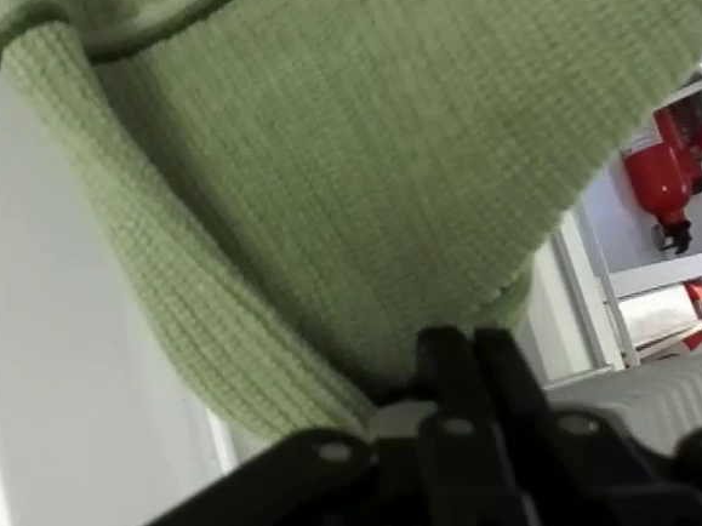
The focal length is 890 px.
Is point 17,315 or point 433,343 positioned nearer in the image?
point 433,343

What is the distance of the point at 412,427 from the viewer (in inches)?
5.67

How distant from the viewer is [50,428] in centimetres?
23.6

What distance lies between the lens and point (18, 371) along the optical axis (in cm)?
23.5

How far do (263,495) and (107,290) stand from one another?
0.564ft

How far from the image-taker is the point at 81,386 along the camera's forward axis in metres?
0.248

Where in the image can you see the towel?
[375,102]

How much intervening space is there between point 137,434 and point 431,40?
0.150m

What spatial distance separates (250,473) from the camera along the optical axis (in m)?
0.114

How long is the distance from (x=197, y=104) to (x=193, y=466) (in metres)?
0.134

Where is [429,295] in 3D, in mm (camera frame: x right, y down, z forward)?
(15, 6, 172)

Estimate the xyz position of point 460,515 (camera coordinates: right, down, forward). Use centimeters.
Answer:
(1.2, 2.8, 9.9)

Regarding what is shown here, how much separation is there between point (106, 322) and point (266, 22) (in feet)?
0.405

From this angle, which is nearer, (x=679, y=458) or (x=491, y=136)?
(x=679, y=458)

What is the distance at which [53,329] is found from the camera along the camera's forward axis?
0.811 ft

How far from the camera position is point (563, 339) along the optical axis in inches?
20.21

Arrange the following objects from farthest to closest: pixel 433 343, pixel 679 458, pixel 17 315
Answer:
pixel 17 315
pixel 433 343
pixel 679 458

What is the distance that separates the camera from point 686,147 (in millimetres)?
1499
